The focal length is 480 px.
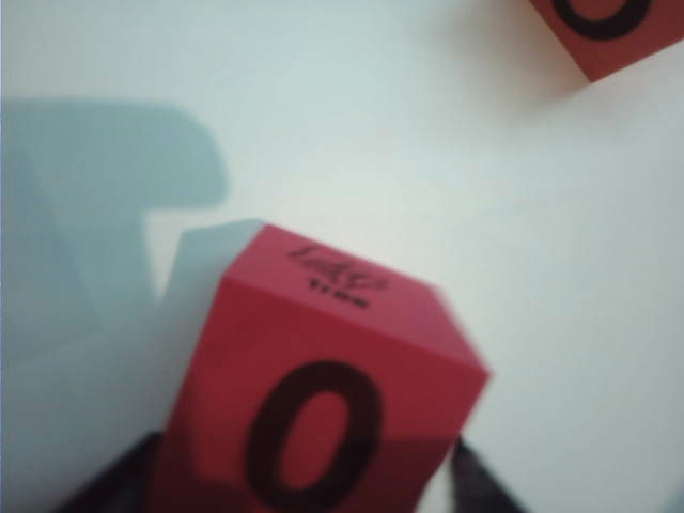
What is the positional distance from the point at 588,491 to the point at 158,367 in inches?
5.72

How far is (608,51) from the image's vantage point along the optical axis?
0.146 meters

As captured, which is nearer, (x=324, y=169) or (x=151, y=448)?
(x=151, y=448)

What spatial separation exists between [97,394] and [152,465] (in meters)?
0.056

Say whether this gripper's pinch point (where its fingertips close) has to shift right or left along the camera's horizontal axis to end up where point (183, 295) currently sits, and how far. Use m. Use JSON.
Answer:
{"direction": "left", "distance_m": 0.038}

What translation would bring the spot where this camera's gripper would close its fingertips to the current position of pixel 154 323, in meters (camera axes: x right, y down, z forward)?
(-0.045, -0.020, 0.041)

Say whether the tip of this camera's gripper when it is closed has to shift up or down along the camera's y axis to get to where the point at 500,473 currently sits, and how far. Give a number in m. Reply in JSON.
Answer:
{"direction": "down", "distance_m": 0.032}

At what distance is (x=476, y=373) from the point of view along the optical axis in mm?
85

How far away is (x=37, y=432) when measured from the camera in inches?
5.10

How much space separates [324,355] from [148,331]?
0.075 m

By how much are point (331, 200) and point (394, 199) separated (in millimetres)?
20

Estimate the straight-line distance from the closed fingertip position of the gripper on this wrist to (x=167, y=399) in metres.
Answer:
0.059

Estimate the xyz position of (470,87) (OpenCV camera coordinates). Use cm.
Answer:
(3.8, -5.4, 15.5)

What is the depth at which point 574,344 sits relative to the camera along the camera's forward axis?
163 mm

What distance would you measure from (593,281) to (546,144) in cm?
4.9

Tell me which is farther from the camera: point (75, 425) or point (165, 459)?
point (75, 425)

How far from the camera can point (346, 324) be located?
8.1 cm

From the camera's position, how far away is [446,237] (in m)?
0.153

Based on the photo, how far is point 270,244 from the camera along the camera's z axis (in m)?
0.113

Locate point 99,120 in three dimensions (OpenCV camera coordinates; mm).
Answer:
(-68, -37, 132)

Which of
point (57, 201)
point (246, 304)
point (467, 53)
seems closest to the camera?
point (246, 304)

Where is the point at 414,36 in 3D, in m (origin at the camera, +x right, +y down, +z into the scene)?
(0.019, -0.068, 0.151)

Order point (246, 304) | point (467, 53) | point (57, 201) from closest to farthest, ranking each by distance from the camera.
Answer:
point (246, 304) < point (57, 201) < point (467, 53)

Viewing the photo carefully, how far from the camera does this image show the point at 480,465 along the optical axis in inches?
3.39

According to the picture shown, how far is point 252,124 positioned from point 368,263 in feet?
0.172

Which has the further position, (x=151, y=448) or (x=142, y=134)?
(x=142, y=134)

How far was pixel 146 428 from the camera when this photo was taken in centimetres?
13.5
